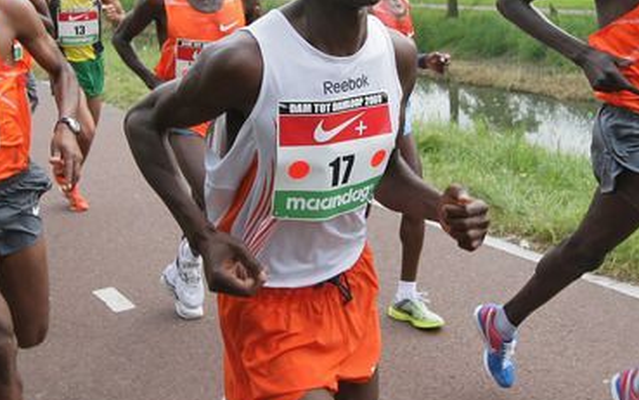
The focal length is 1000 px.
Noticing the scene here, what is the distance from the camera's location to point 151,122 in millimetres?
2812

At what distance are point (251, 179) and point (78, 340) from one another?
10.00ft

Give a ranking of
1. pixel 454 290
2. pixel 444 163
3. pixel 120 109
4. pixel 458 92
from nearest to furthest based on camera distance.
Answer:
pixel 454 290
pixel 444 163
pixel 120 109
pixel 458 92

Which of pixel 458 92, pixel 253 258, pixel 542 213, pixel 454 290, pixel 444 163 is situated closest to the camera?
pixel 253 258

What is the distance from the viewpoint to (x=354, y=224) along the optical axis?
113 inches

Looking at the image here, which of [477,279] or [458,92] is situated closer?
[477,279]

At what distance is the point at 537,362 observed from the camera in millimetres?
4912

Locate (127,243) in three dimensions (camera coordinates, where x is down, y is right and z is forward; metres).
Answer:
(0.31, -1.40, 7.26)

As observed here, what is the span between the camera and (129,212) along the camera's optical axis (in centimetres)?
814

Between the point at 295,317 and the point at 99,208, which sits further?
the point at 99,208

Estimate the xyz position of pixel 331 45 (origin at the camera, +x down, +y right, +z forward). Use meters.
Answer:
(-0.41, 0.03, 2.66)

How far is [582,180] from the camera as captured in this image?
28.1 ft

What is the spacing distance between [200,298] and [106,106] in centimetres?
819

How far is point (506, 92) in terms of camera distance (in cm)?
1988

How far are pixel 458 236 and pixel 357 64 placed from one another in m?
0.53

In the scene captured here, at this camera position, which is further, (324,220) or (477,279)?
(477,279)

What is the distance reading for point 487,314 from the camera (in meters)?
4.58

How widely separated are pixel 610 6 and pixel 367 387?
6.84ft

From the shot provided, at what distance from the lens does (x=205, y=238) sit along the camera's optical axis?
8.59 ft

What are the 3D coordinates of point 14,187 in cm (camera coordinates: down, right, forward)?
(-5, -123, 399)

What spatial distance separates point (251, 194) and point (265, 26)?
0.46m

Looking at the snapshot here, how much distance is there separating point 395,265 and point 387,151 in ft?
12.4

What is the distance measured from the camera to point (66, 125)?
3.92 meters
